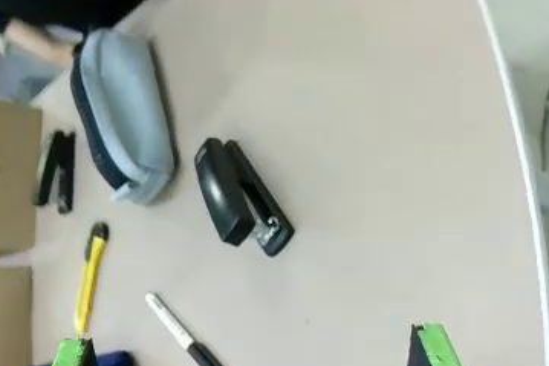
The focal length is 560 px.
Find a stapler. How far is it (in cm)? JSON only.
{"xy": [243, 209], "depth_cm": 43.1}
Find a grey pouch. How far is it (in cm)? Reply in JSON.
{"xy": [112, 78], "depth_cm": 58.9}
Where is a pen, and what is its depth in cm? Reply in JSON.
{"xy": [196, 349], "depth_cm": 50.8}
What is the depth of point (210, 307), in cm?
51.3
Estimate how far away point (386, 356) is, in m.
0.367
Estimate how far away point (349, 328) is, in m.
0.393
